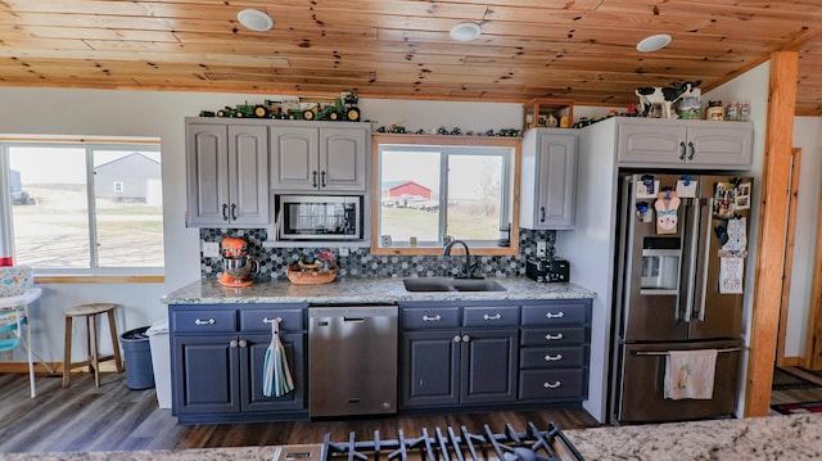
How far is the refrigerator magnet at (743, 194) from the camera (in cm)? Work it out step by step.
Edge pixels: (743, 182), (742, 209)
Actual span ~ 17.9 cm
Apparent span = sqrt((743 - 742)**2 + (209 - 182)**2) = 27 px
Focal length ~ 380 px
Distance from the camera = focal length * actual span / apparent span = 380 * 17.9 / 27 = 251.9 cm
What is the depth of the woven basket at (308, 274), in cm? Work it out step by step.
Edge pixels: (286, 275), (337, 276)
Actual span ~ 39.1 cm
Apparent span = sqrt((337 - 286)**2 + (276 - 275)**2) = 51 px
Distance from the camera = focal length * actual span / apparent span = 380 * 39.1 / 51 = 291.3 cm
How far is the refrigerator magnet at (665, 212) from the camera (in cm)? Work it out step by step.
Edge pixels: (667, 190), (667, 234)
Actual span ~ 28.9 cm
Apparent span = 234 - 190 = 44 px
Distance from the camera = focal length * actual span / apparent span = 380 * 28.9 / 44 = 249.6 cm
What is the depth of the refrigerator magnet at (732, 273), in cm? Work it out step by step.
Edge pixels: (732, 256), (730, 294)
Actual span ~ 25.5 cm
Apparent span = sqrt((732 - 730)**2 + (294 - 256)**2) = 38 px
Distance from the camera = focal length * actual span / apparent span = 380 * 25.5 / 38 = 255.0 cm
